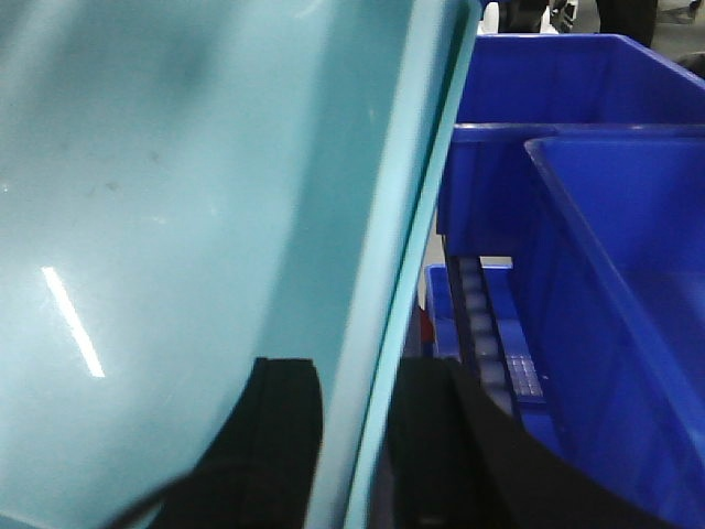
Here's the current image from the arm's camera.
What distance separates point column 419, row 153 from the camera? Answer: about 0.191 m
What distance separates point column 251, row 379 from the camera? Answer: about 0.105 m
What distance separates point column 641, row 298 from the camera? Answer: about 0.579 m
